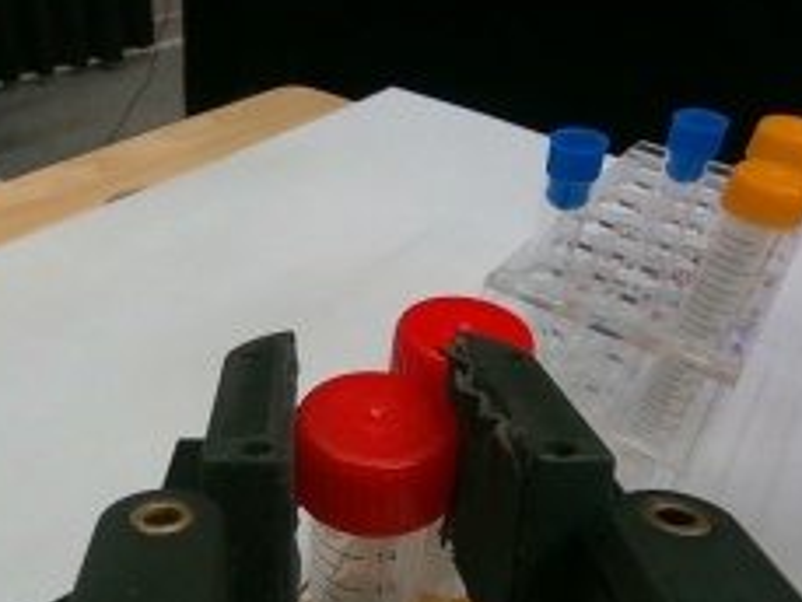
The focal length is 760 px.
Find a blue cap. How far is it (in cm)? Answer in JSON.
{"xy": [576, 145], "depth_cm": 21.9}
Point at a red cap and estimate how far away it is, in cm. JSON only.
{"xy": [376, 432], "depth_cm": 8.3}
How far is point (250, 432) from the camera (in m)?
0.078
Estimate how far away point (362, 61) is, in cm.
126.8
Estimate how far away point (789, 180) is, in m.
0.197
